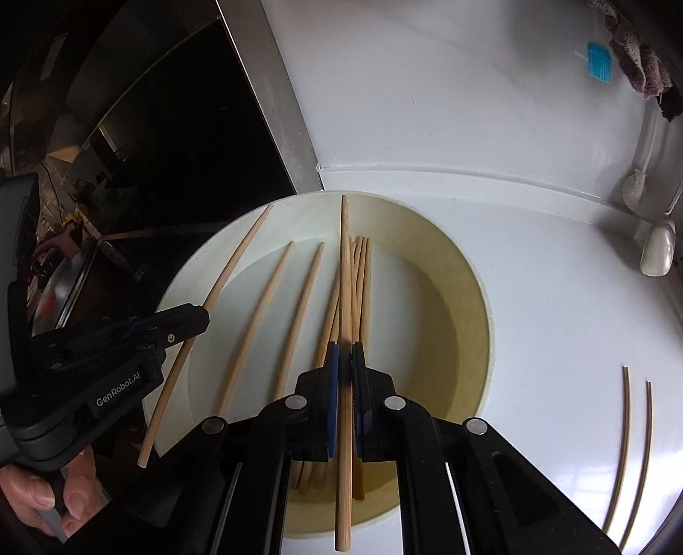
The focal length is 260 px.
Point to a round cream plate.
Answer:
[477,299]

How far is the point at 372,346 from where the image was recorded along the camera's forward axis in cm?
20.9

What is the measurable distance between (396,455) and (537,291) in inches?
9.80

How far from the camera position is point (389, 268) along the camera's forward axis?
245mm

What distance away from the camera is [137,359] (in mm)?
81

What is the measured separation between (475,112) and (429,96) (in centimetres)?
5.6

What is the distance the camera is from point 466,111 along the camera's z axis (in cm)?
22.2

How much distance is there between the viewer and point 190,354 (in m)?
0.242

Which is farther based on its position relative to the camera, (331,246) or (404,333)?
(331,246)

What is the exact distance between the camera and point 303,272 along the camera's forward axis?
26.6 cm

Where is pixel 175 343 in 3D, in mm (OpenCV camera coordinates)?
(-98, 31, 130)

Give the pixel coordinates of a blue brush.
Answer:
(598,64)

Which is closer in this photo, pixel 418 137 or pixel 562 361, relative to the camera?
pixel 562 361

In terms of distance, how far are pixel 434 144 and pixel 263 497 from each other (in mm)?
349

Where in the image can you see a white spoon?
(658,252)

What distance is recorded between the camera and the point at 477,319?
156mm

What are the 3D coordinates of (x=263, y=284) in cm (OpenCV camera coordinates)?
(-8.4, -0.7, 27.1)

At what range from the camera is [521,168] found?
25.1 centimetres

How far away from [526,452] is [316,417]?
19.9cm

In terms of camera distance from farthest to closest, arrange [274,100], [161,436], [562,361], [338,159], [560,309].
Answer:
[338,159] > [274,100] > [560,309] > [562,361] > [161,436]
